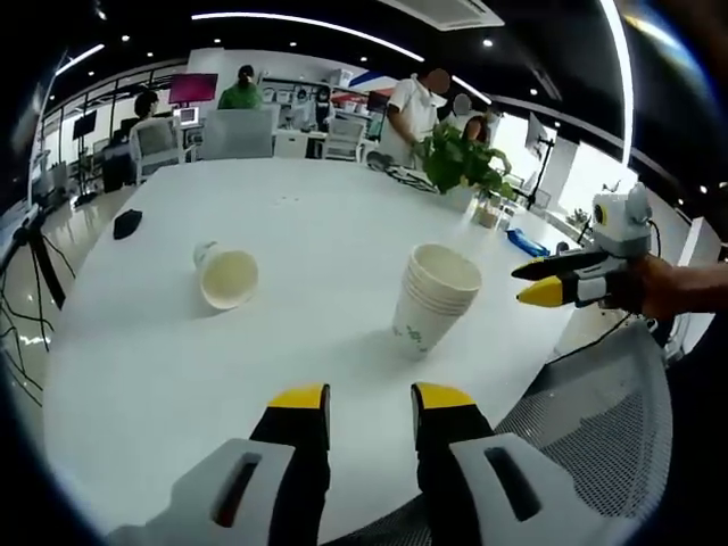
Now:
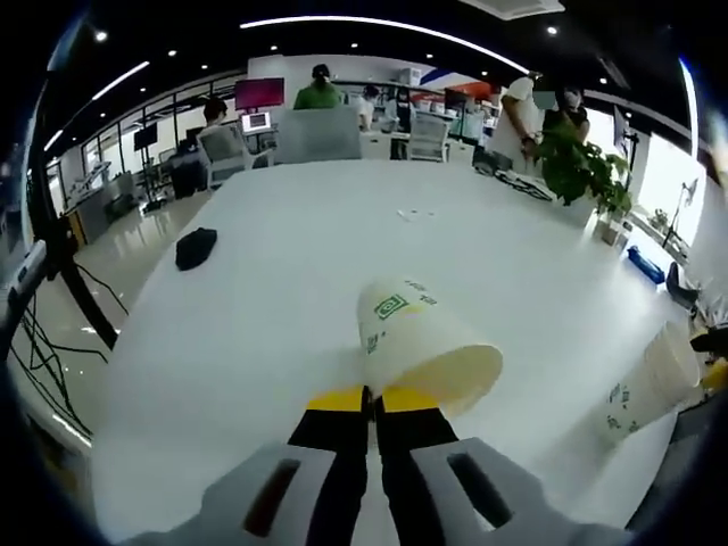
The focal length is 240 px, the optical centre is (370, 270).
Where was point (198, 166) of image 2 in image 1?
[128, 159]
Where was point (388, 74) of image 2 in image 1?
[319, 74]
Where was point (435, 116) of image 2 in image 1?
[358, 117]
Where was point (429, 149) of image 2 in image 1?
[345, 149]
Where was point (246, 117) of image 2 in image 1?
[177, 111]
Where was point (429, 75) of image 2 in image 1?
[360, 77]
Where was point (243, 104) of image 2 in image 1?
[176, 97]
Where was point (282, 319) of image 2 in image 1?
[177, 261]
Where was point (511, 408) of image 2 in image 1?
[307, 312]
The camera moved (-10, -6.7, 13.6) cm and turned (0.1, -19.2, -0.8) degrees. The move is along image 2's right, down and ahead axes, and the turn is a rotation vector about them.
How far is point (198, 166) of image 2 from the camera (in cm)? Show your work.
Same point in image 1: (128, 159)
Lens distortion: too large to triangulate
Depth ≈ 278.5 cm
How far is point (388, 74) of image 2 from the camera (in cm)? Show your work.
Same point in image 1: (319, 74)
Lens distortion: too large to triangulate
Depth ≈ 385.0 cm
